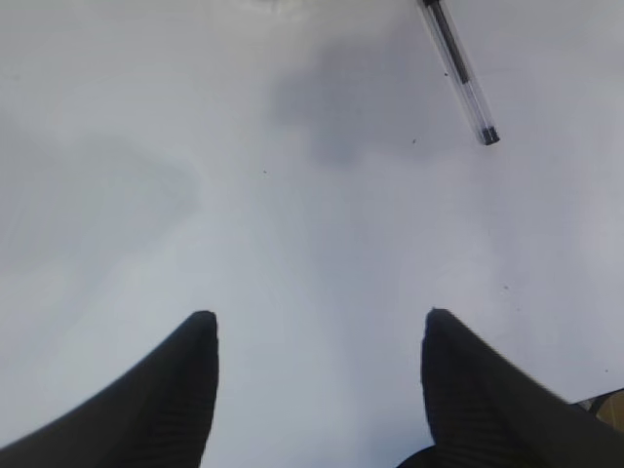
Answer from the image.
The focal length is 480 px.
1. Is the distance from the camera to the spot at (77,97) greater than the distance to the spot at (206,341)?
Yes.
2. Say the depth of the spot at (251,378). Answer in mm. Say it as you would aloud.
Two hundred sixty-six millimetres.
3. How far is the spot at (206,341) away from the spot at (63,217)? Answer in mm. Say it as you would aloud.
One hundred eighty-one millimetres.
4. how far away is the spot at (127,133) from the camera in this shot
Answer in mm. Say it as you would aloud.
Two hundred fifty-one millimetres.
